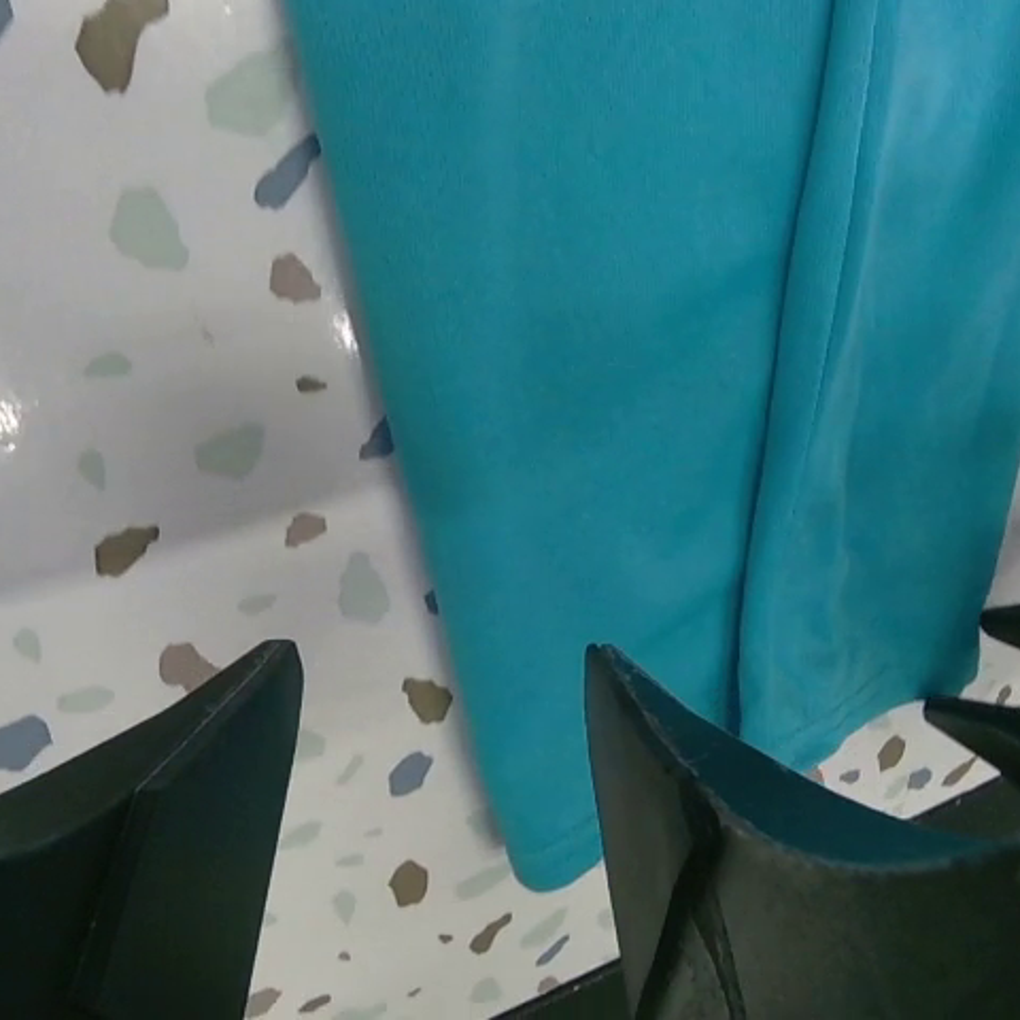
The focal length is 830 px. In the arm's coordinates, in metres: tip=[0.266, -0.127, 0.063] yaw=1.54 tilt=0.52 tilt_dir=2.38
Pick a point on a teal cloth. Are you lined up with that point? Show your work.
Teal cloth: pixel (710, 270)
Where the gripper would land: (364, 522)
Offset right in the picture ≈ 0.086 m
Offset up in the picture ≈ 0.054 m
Picture right, in the arm's axes = (cos(yaw), sin(yaw)) = (cos(1.54), sin(1.54)) = (0.031, 1.000)
Picture up, in the arm's axes = (-sin(yaw), cos(yaw)) = (-1.000, 0.031)
Move = offset right · picture right + offset up · picture up = 0.086 · (0.031, 1.000) + 0.054 · (-1.000, 0.031) = (-0.051, 0.088) m
Goal = tip + move = (0.266, -0.127) + (-0.051, 0.088) = (0.215, -0.039) m
Distance to move = √((-0.051)² + 0.088²) = 0.102 m
Lined up (within 0.02 m)? 0.102 ≥ 0.02, so no
